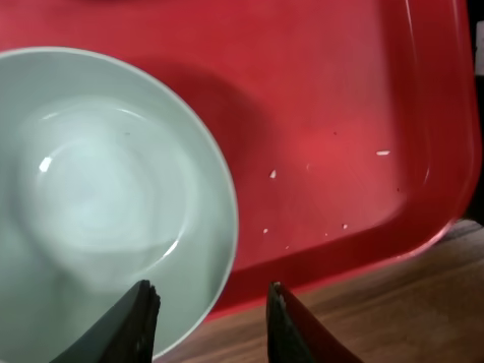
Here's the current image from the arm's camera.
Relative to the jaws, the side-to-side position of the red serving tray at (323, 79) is 2.1 in right.
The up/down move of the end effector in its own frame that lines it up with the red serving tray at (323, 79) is 1.8 in up.
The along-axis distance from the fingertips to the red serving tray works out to 3.5 in.
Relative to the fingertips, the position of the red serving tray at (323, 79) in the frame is higher.
